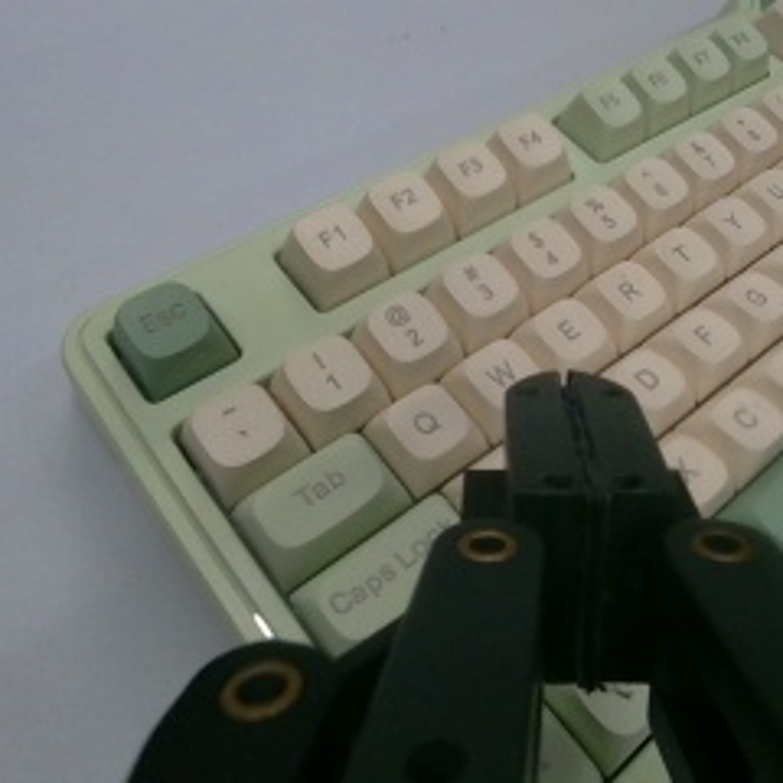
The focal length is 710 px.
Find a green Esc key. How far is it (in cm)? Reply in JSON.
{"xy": [174, 347], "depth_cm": 13.2}
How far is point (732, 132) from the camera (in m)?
0.19
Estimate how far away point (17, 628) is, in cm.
13.7
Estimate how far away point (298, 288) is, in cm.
15.6
